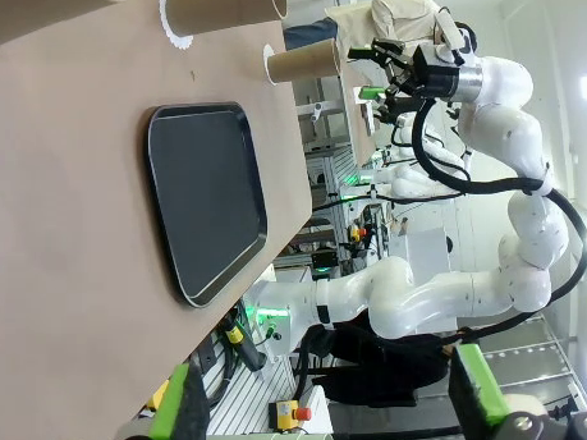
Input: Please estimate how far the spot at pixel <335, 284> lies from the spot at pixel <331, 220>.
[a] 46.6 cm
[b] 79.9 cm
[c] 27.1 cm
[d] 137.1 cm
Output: [d] 137.1 cm
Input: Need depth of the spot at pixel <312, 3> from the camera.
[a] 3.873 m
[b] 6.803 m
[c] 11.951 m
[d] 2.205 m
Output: [a] 3.873 m
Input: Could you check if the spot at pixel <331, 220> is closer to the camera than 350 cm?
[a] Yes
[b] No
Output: [a] Yes
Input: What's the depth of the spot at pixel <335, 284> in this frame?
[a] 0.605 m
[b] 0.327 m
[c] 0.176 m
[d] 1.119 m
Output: [d] 1.119 m
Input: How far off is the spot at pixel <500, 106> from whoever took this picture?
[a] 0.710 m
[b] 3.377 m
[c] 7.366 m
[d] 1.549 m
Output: [a] 0.710 m
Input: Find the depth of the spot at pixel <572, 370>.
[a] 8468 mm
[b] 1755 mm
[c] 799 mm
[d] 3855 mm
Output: [d] 3855 mm
